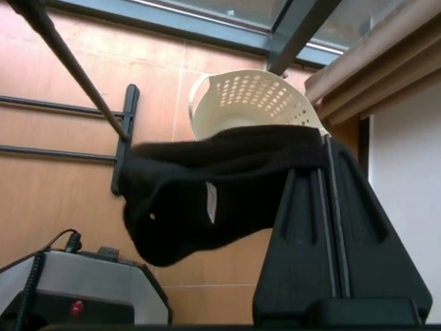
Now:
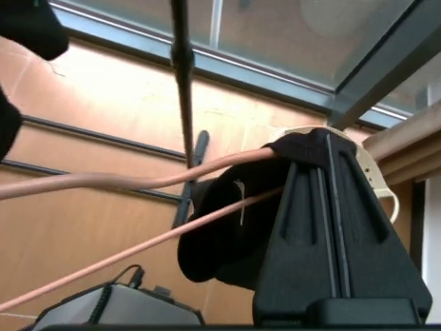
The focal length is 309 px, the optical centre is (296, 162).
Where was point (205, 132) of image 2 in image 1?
[133, 86]
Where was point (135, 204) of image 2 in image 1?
[66, 170]
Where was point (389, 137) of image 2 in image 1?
[326, 75]
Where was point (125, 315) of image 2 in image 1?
[65, 279]
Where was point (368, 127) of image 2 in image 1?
[309, 67]
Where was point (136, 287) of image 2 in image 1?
[74, 251]
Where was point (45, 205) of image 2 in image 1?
out of view
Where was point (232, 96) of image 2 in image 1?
[159, 43]
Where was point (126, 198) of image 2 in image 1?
[55, 164]
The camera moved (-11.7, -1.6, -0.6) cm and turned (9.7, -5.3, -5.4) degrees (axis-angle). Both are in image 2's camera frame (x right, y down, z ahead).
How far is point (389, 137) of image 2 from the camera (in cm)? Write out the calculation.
Match in image 1: (326, 75)
Lens distortion: small
With the camera's turn undone = (326, 75) rotated by (-9.7, 5.3, 5.4) degrees = (359, 133)
Disparity in x = 359 - 389 = -30 px
Pixels from centre = 359 - 296 = 63 px
Depth = (focal length * move right - pixels from centre * move ahead) / disparity = (309 * (-11.7) - 63 * (-0.6)) / (-30) = (-3615.3 - (-37.8)) / (-30) = -3577.5 / (-30) = 119.2 cm
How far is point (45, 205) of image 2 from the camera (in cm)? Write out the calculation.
Match in image 1: out of view, so can't triangulate
Depth ≈ 104.5 cm
